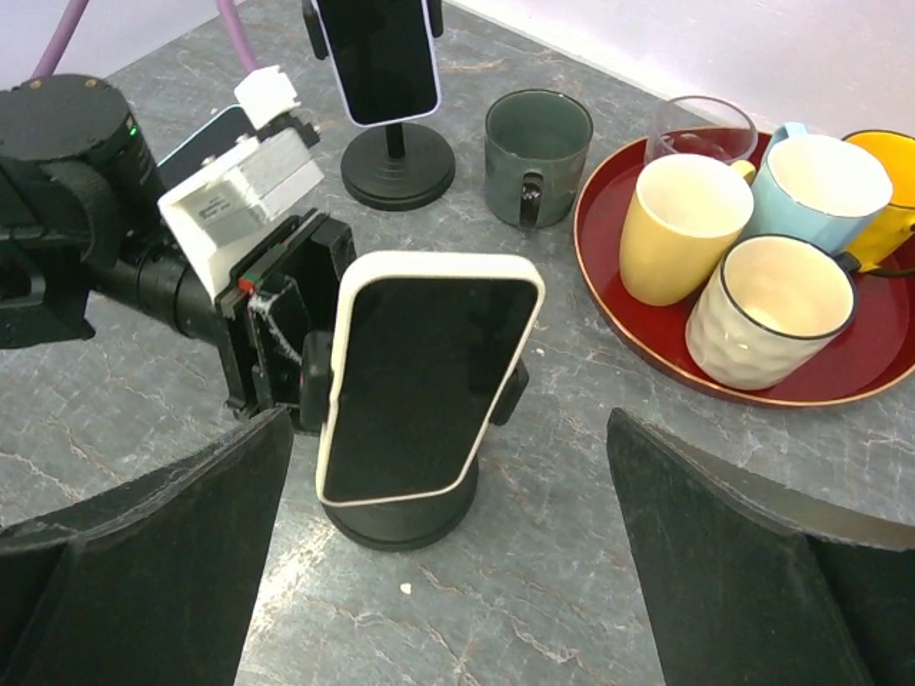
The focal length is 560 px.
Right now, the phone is 8.3 centimetres from the gripper tips.
